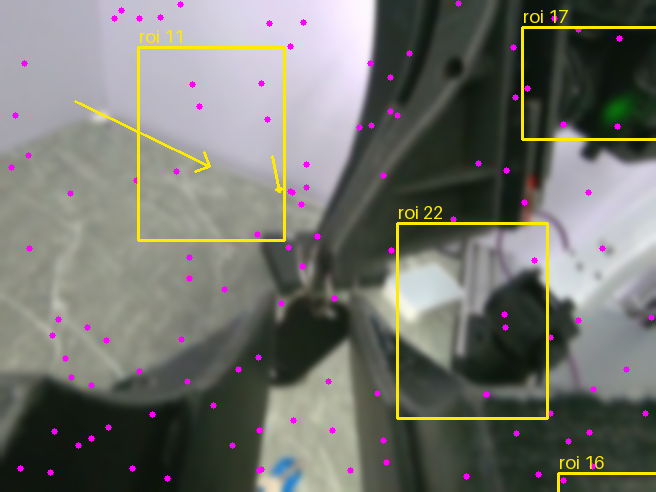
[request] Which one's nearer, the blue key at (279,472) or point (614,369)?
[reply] The blue key at (279,472).
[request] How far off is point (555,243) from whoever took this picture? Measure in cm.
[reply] 72.6 centimeters.
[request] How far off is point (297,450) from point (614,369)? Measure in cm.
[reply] 46.6 centimeters.
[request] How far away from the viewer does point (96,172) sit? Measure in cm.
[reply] 67.1 centimeters.
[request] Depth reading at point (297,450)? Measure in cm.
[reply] 41.3 centimeters.
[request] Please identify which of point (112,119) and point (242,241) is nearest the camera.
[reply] Point (242,241).
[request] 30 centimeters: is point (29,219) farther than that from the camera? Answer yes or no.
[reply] Yes.
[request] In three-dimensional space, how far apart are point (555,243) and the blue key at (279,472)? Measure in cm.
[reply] 57.4 centimeters.
